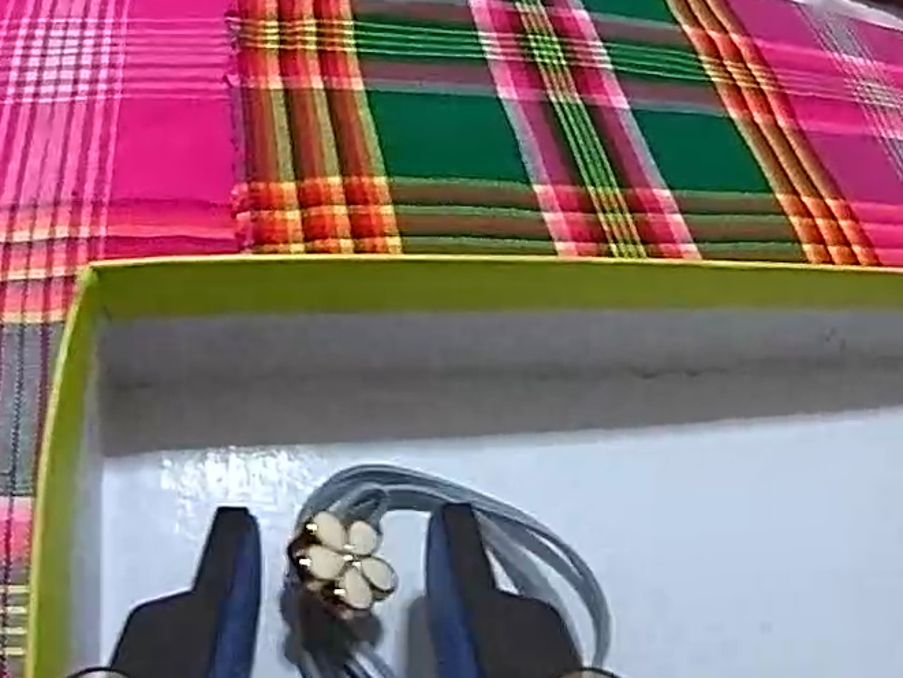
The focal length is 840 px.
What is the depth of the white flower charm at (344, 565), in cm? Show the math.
Physical size: about 1.6 cm
Endpoints: (318, 513), (367, 610)
Size in pixels = sqrt((367 - 318)^2 + (610 - 513)^2) = 109 px
Depth = focal length * physical size / size in pixels = 840 * 1.6 / 109 = 12.3 cm
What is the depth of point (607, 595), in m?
0.136
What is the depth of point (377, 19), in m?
0.221
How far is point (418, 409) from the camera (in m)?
0.150
